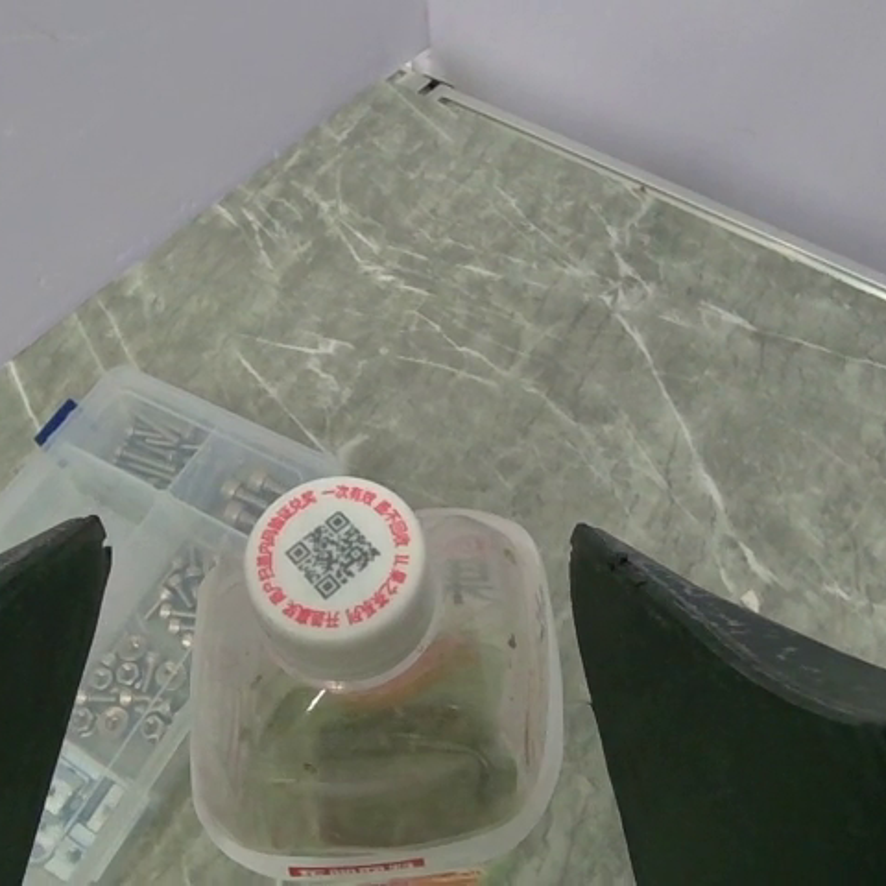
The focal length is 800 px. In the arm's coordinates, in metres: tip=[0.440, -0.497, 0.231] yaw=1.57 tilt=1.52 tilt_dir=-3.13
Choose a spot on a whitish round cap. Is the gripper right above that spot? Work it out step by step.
Whitish round cap: pixel (340, 595)
Going straight down, the gripper lands at: (336, 541)
Error right in the picture ≈ 0.004 m
Error up in the picture ≈ -0.021 m
Picture right, in the arm's axes = (cos(yaw), sin(yaw)) = (cos(1.57), sin(1.57)) = (0.001, 1.000)
Picture up, in the arm's axes = (-sin(yaw), cos(yaw)) = (-1.000, 0.001)
Move = error right · picture right + error up · picture up = 0.004 · (0.001, 1.000) + (-0.021) · (-1.000, 0.001) = (0.021, 0.004) m
Target = tip + move = (0.440, -0.497) + (0.021, 0.004) = (0.461, -0.493) m
Distance to move = √(0.021² + 0.004²) = 0.021 m
Lined up (within 0.02 m)? 0.021 ≥ 0.02, so no
